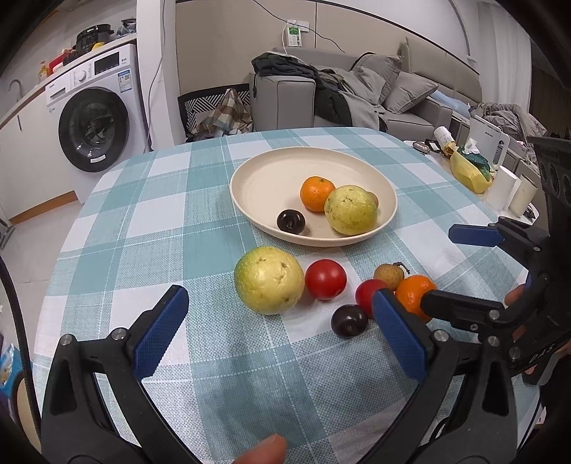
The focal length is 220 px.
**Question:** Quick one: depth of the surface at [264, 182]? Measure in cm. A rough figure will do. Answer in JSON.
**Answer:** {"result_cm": 28}

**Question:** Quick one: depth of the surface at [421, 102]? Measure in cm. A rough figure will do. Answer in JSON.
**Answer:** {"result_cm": 119}

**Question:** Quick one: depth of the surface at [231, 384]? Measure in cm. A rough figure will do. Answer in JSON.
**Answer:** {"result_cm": 11}

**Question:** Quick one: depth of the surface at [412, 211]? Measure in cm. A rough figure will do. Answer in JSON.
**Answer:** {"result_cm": 26}

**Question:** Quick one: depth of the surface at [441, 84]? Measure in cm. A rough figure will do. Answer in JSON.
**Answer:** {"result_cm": 148}

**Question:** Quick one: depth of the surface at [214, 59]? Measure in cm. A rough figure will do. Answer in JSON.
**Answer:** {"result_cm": 118}

